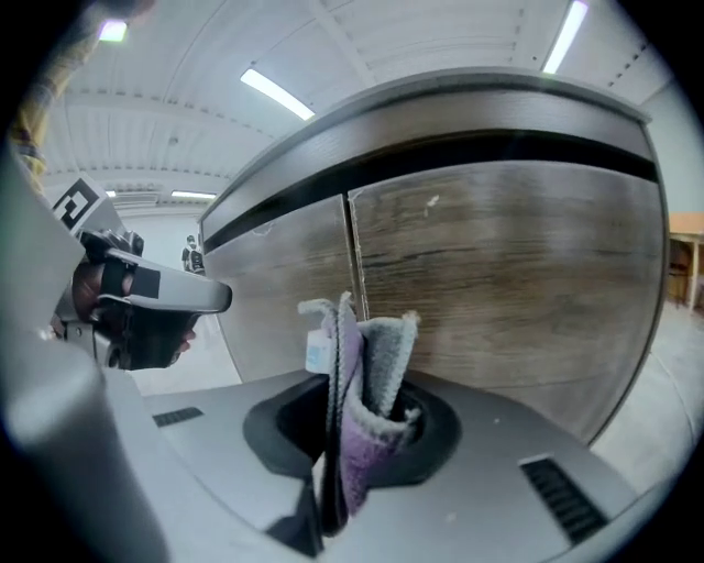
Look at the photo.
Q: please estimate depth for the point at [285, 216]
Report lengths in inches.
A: The z-distance from the camera to the point at [285, 216] is 7.0 inches.
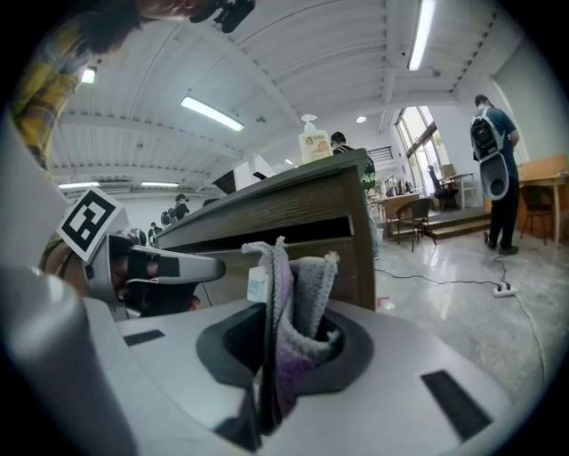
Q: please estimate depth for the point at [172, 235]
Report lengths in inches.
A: The z-distance from the camera to the point at [172, 235] is 13.7 inches.
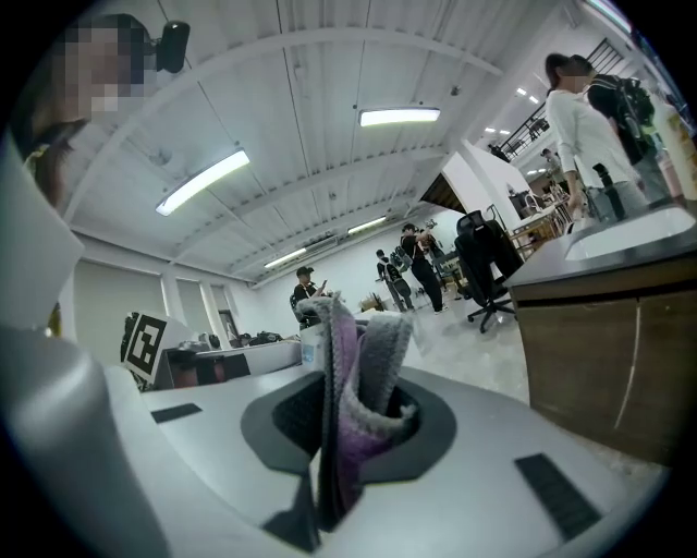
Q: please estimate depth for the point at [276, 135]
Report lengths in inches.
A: The z-distance from the camera to the point at [276, 135] is 55.2 inches.
